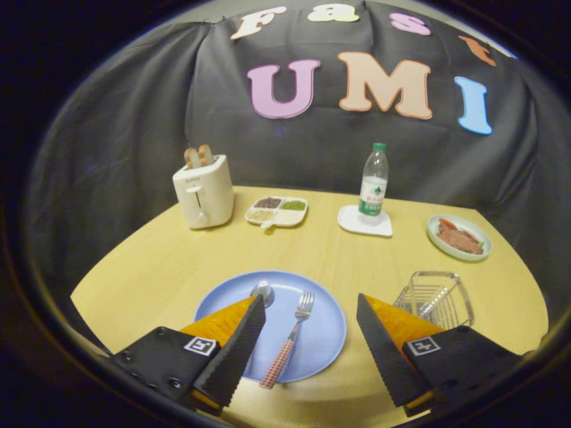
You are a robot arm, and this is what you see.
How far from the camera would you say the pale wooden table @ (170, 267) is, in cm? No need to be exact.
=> About 36 cm
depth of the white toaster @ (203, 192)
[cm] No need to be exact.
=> About 45 cm
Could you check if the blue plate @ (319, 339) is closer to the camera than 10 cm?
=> No
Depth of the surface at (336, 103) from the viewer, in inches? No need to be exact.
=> About 22 in
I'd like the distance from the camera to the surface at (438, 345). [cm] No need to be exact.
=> About 4 cm
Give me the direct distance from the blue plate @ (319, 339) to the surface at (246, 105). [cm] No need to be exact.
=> About 84 cm
